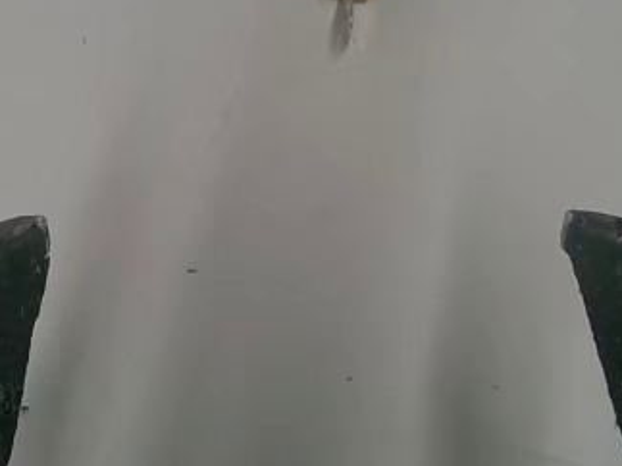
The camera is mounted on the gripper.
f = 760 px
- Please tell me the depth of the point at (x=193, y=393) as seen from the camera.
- 14.6 centimetres
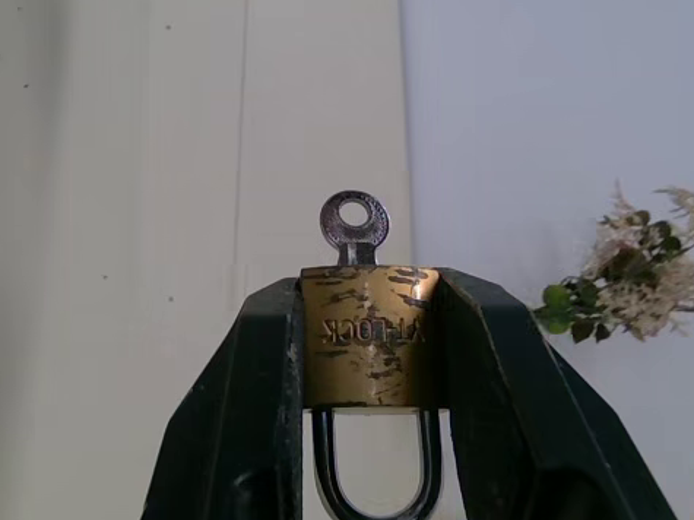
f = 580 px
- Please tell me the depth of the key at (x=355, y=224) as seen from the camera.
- 11.0 centimetres
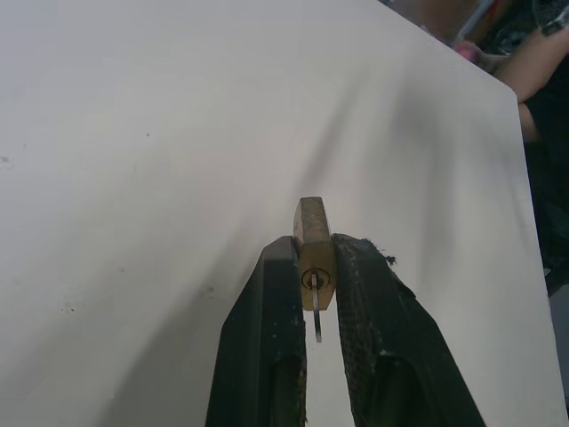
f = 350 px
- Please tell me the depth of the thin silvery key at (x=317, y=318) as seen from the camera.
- 9.6 centimetres
